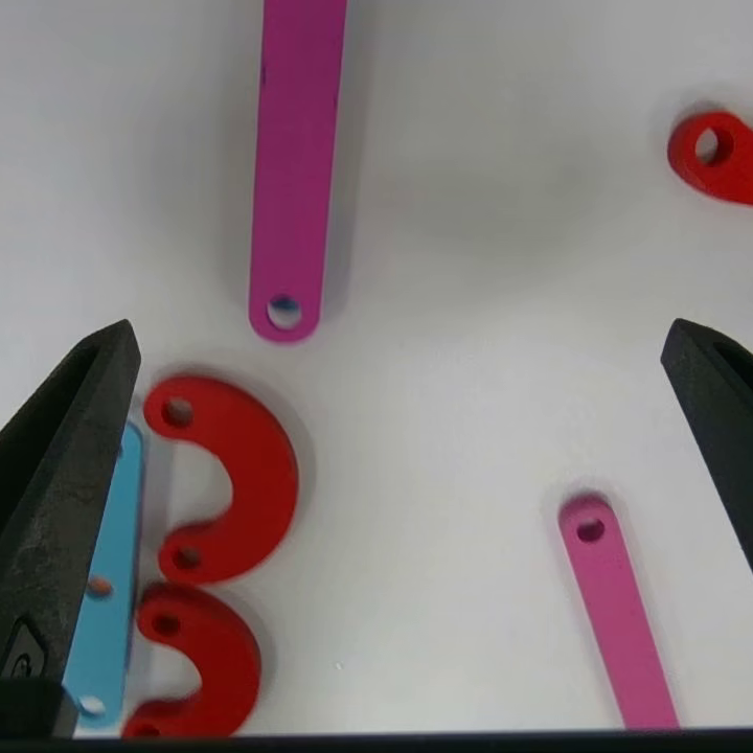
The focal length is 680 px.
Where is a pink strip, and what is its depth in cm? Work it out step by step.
Position in the image: (592, 531)
Edges: (591, 623), (643, 607)
Span in pixels = √((643 - 591)² + (623 - 607)²) = 54 px
Real span ≈ 1.8 cm
Depth = focal length · real span / span in pixels = 680 · 1.8 / 54 = 22.7 cm
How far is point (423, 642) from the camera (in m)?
0.234
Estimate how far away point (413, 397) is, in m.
0.205
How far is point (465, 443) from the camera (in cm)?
21.0
